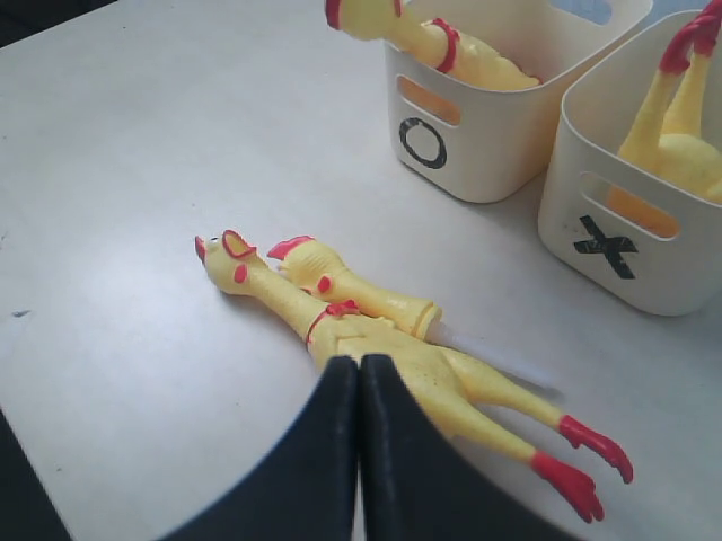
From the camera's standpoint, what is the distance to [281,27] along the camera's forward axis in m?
0.803

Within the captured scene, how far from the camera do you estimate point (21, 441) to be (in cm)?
43.0

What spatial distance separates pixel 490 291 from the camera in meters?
0.496

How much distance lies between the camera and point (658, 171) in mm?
416

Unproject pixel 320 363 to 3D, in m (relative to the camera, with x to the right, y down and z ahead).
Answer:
(-0.028, 0.084, 0.403)

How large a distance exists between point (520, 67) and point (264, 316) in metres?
0.441

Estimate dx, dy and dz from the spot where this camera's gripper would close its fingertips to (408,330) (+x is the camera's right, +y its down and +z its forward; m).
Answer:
(0.040, 0.035, 0.324)

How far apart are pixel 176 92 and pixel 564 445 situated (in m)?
0.596

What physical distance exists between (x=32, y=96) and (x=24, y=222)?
23.4 cm

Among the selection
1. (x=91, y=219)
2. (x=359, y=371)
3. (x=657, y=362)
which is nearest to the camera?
(x=359, y=371)

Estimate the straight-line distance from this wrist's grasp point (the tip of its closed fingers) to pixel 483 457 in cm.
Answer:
32.2

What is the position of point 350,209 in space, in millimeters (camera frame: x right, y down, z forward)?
(-9, -39, 568)

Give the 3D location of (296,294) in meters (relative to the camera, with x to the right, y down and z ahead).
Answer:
(-0.052, 0.039, 0.457)

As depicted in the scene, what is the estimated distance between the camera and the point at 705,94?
556mm

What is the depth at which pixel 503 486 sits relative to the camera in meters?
0.392

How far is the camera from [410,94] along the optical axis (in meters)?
0.519

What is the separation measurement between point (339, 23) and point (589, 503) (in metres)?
0.359

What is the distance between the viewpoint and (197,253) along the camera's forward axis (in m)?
0.508

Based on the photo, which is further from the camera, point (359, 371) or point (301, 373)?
point (301, 373)

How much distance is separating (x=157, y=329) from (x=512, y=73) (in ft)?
1.289

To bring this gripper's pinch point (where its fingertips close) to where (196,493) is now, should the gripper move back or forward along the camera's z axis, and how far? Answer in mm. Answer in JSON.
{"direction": "forward", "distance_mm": 279}

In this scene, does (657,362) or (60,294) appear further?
(60,294)

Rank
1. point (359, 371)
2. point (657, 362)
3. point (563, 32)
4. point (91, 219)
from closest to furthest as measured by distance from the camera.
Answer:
point (359, 371) → point (657, 362) → point (91, 219) → point (563, 32)

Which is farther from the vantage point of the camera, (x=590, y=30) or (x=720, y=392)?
(x=590, y=30)

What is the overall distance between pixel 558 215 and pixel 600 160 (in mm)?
82

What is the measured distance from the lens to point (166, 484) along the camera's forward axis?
1.326 ft

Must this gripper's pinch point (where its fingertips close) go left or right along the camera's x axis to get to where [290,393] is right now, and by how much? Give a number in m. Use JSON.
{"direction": "left", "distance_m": 0.054}
